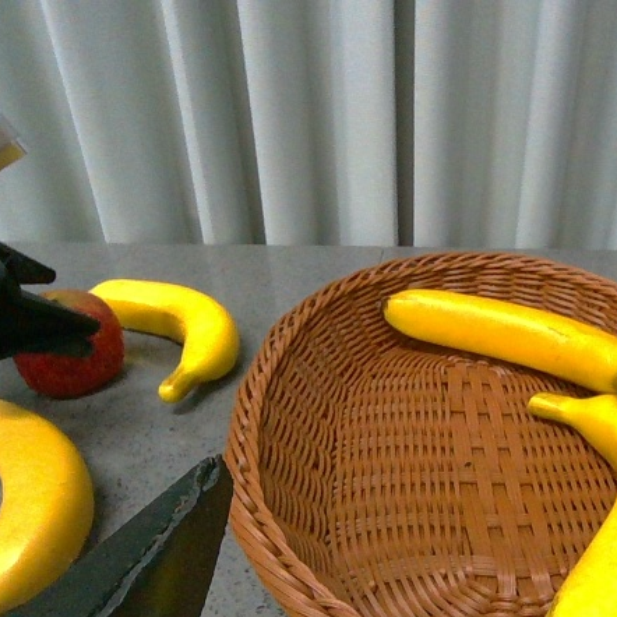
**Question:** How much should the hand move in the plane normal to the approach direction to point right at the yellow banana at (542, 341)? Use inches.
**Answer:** You'd move 3.4 in to the right and 4.3 in down.

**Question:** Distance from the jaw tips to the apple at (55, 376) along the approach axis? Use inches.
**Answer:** Still 9.1 in.

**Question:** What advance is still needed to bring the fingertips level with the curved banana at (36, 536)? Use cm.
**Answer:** About 8.8 cm, forward only.

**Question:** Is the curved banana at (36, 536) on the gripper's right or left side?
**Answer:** I'm going with left.

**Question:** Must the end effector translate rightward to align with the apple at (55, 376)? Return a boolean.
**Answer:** false

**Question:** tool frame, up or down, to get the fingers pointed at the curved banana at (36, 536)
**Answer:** It's down.

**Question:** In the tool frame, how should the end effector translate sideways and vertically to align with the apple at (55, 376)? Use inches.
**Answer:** The sideways and vertical offset from the gripper's axis to the apple at (55, 376) is 9.2 in to the left and 5.3 in down.

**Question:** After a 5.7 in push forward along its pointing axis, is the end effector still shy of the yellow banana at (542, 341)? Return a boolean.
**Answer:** true

